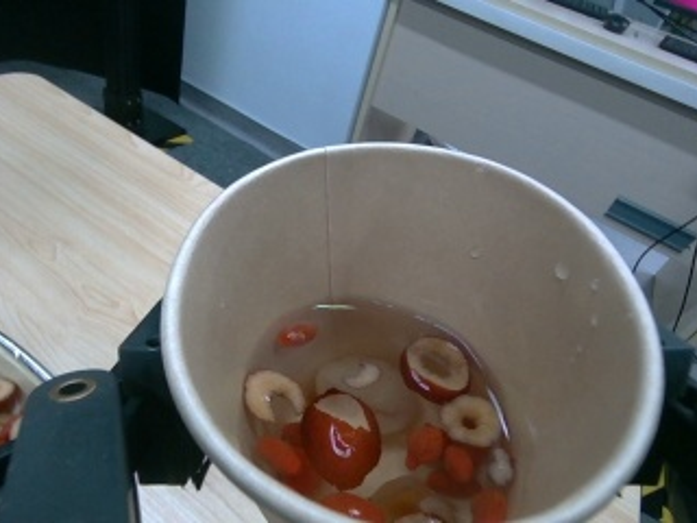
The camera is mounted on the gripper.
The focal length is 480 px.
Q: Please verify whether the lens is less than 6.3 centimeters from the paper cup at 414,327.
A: No.
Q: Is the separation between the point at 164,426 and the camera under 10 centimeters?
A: Yes.
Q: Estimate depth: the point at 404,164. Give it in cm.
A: 10 centimeters.
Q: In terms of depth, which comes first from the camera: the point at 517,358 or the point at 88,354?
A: The point at 517,358.
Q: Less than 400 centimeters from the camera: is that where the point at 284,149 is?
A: Yes.
